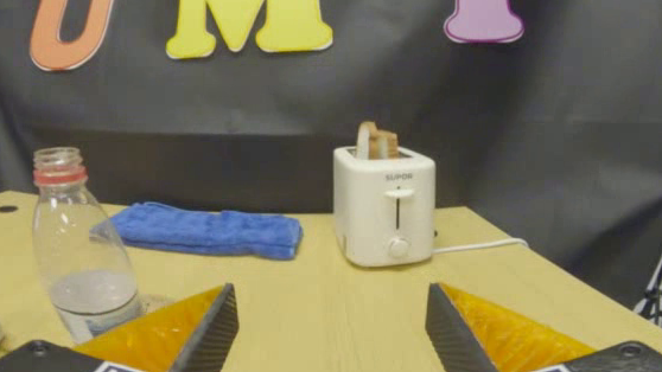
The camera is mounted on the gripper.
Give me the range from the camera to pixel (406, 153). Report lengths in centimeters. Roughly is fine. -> 58
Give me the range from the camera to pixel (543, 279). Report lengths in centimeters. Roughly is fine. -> 44
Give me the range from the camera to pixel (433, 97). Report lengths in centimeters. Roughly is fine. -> 66
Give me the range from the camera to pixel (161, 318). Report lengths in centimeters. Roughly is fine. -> 12
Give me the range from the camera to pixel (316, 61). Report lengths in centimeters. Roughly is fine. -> 67
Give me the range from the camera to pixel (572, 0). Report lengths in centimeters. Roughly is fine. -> 52
